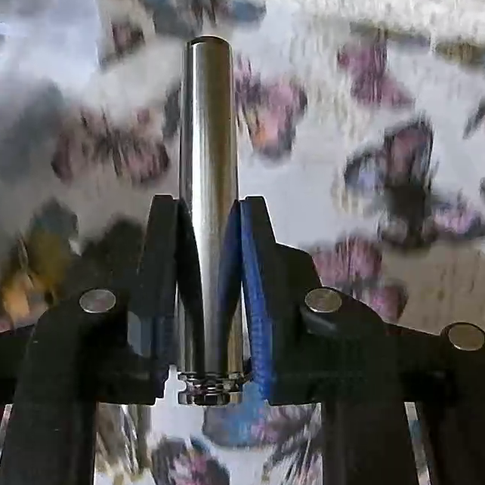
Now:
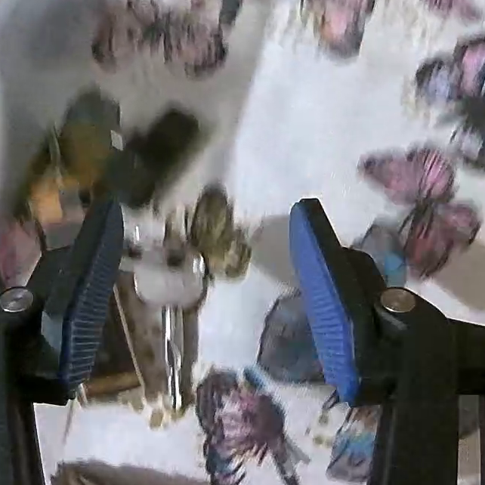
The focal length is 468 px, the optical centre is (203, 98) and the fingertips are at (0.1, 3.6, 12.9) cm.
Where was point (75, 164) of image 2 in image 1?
[40, 268]
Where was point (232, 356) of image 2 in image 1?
[179, 427]
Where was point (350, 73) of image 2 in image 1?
[282, 173]
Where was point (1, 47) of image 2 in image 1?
out of view
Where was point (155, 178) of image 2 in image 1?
[108, 278]
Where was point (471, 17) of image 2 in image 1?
[402, 105]
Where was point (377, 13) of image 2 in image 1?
[309, 113]
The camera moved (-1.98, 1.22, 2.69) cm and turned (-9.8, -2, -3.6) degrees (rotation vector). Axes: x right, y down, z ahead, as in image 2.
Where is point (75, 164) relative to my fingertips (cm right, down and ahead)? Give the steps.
In image 1: (40, 268)
Lens distortion: too large to triangulate
Depth ~ 17.8 cm
Right of the camera ~ -5.0 cm
Down from the camera ~ 2.6 cm
Offset = (right, down, depth) - fingertips = (-5.0, 2.6, 17.8) - (0.1, 3.6, 12.9) = (-5.1, -1.0, 4.9) cm
Between the fingers? no
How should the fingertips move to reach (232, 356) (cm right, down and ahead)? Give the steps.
In image 1: (179, 427)
Lens distortion: too large to triangulate
Depth ~ 13.8 cm
Right of the camera ~ 1.0 cm
Down from the camera ~ 8.6 cm
Offset = (right, down, depth) - fingertips = (1.0, 8.6, 13.8) - (0.1, 3.6, 12.9) = (0.9, 5.0, 0.9) cm
Between the fingers? no
